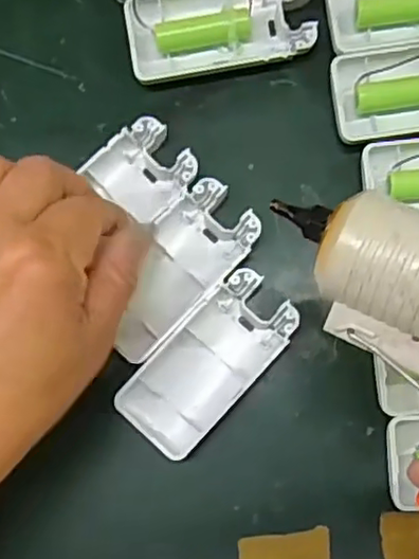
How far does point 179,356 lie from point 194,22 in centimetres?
16.9

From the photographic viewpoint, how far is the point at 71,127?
1.199ft

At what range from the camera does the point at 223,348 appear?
33.3cm

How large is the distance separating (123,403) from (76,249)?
0.089 metres

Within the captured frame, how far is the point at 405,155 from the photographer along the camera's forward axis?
0.336 m

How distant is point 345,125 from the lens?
0.341 m

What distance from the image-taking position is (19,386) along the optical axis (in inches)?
10.06

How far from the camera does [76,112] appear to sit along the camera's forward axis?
36.7cm

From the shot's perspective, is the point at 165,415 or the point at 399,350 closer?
the point at 399,350

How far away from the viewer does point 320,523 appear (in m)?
0.316

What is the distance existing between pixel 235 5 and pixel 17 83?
0.400ft

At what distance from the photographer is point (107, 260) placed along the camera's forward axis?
11.37 inches

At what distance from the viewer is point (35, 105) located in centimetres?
36.9

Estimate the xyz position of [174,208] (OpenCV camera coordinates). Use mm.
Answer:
(-18, -35, 339)

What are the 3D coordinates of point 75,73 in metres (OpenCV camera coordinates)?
(-0.071, -0.108, 0.369)

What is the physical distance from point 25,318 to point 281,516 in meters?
0.162

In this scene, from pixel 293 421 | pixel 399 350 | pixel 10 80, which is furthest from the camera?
pixel 10 80

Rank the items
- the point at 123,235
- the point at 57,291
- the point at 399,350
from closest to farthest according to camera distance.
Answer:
the point at 399,350, the point at 57,291, the point at 123,235

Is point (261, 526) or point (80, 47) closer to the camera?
point (261, 526)

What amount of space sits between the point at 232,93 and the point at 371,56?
0.073 metres

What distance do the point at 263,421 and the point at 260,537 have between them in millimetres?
58

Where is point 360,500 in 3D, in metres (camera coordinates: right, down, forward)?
(0.075, 0.110, 0.316)

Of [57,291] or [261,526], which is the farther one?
[261,526]
